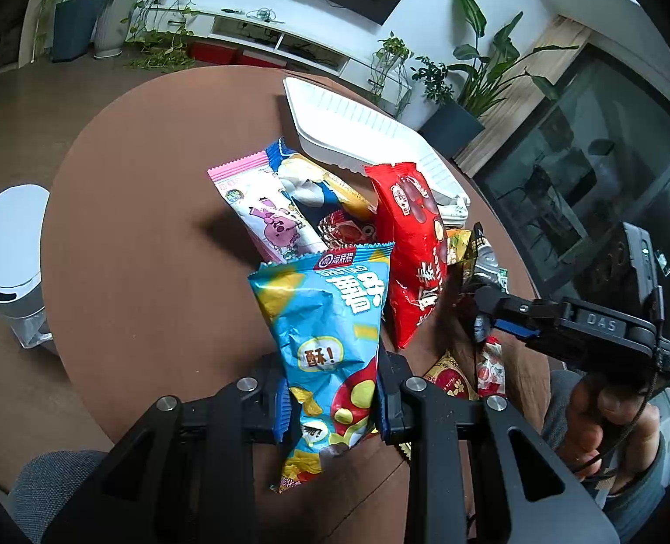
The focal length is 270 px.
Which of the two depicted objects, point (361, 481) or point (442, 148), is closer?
point (361, 481)

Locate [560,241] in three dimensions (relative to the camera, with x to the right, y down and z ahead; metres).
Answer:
(2.531, -0.317, 2.231)

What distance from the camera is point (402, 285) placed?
0.188 meters

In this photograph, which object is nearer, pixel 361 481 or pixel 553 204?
pixel 361 481

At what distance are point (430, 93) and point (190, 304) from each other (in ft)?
8.213

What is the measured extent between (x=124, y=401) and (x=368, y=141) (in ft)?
1.523

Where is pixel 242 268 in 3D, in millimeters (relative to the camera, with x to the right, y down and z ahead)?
(-62, -2, 175)

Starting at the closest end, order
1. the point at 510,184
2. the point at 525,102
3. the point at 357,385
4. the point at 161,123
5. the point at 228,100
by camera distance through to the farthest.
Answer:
the point at 357,385 < the point at 161,123 < the point at 228,100 < the point at 525,102 < the point at 510,184

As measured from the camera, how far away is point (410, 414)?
0.074m

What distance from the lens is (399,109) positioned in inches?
79.36

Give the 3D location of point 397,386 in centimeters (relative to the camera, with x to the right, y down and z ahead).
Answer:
(2.1, 3.9, 8.4)

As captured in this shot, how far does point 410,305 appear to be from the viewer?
186 mm

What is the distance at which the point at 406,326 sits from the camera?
0.613 ft

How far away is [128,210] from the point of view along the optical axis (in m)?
0.150

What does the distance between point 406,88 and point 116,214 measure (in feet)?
7.859

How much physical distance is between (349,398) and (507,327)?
175 mm

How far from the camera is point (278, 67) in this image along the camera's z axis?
5.365 ft

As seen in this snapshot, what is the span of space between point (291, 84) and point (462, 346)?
0.414 m

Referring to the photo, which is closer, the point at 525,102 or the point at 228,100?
the point at 228,100

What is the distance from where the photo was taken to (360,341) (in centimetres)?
8.8

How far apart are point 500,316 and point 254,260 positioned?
0.658 feet

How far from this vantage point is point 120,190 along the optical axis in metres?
0.153

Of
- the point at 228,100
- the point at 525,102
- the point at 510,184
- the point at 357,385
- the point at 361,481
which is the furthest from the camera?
the point at 510,184
